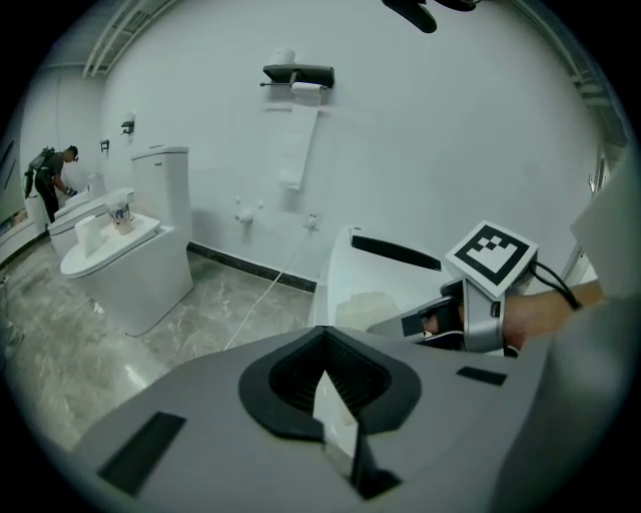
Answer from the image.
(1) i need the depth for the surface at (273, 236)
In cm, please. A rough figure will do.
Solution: 79 centimeters
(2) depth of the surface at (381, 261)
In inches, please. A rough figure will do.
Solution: 14 inches
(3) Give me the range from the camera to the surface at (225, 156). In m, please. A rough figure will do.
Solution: 0.63 meters
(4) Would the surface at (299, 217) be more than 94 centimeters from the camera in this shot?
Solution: no
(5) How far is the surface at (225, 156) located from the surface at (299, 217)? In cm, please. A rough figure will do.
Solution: 52 centimeters
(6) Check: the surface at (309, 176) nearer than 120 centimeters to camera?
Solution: yes
